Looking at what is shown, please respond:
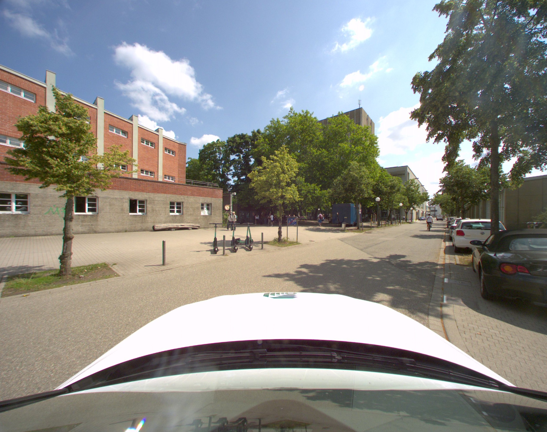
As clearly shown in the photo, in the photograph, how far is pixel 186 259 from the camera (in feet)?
24.5

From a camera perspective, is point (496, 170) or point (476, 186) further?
point (476, 186)

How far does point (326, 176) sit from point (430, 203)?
106ft

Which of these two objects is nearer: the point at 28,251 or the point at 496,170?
the point at 496,170

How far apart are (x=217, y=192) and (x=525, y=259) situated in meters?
21.0

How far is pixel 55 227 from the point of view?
41.3ft

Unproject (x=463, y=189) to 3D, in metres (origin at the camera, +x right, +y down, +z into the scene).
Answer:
(14.92, -1.98, 16.36)

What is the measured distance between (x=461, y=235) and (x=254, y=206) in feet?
84.5

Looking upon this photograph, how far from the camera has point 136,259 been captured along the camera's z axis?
7.30 metres

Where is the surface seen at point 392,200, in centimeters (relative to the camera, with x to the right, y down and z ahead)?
(2037, -245, 3618)

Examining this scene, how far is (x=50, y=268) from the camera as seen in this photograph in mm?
5949

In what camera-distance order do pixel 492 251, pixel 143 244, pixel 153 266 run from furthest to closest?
pixel 143 244, pixel 153 266, pixel 492 251

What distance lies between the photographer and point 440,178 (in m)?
17.8

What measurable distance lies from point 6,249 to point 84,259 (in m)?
4.57

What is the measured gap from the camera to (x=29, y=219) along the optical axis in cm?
1179

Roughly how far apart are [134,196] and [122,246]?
25.3 feet

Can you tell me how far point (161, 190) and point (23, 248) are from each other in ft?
30.4

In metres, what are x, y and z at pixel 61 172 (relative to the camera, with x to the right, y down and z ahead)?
(-5.22, -1.01, 4.94)

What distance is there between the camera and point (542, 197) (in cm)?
1695

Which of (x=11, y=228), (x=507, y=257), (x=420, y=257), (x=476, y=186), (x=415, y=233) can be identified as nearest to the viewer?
(x=507, y=257)

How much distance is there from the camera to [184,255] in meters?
8.08

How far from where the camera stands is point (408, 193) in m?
51.0

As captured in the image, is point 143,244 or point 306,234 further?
point 306,234
